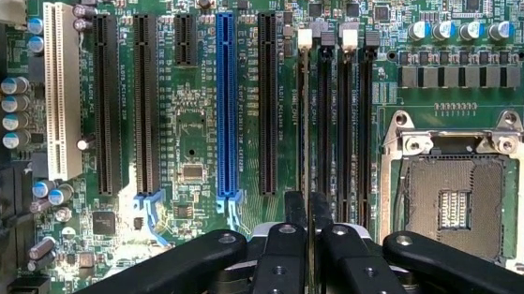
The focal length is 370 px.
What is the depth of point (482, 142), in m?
0.19
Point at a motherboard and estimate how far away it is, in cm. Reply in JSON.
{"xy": [192, 152], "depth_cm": 18.8}
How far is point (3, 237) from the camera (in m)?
0.14
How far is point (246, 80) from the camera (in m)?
0.19
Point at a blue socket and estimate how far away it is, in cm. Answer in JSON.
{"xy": [226, 103], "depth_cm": 18.0}
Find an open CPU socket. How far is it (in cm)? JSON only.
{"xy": [455, 193], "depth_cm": 18.8}
